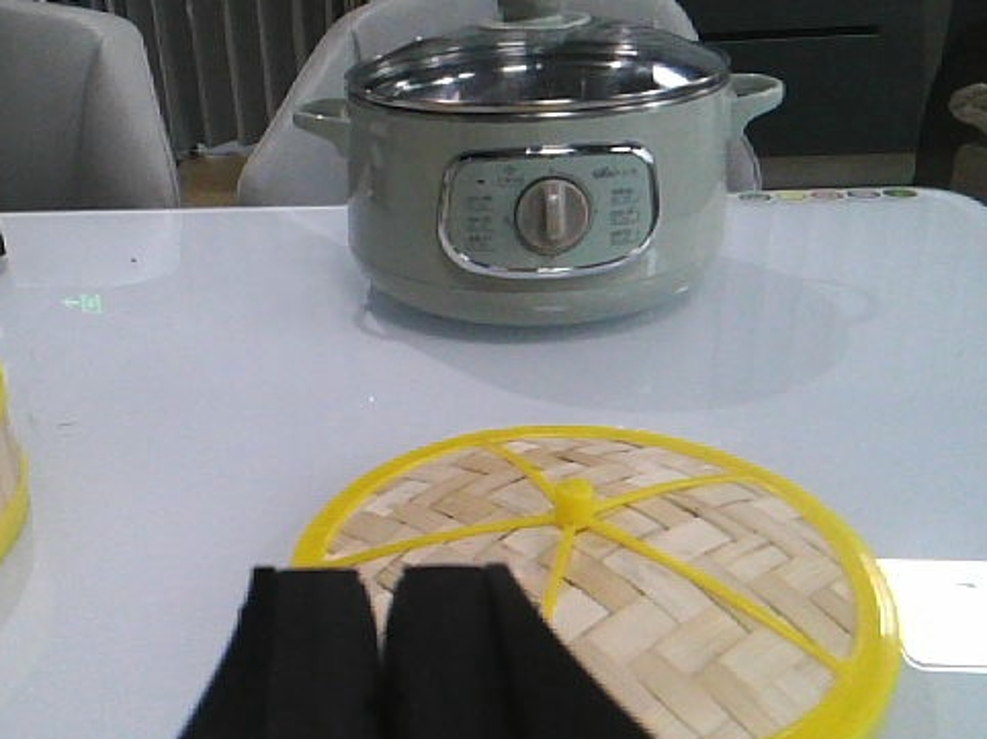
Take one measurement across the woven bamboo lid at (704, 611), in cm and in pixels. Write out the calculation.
True size ≈ 21.3 cm
Edges: (399, 458), (886, 703)
Apparent size = √((886 - 399)² + (703 - 458)²) = 545 px
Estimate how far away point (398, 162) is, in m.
0.59
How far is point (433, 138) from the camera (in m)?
0.56
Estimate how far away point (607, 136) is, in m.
0.55
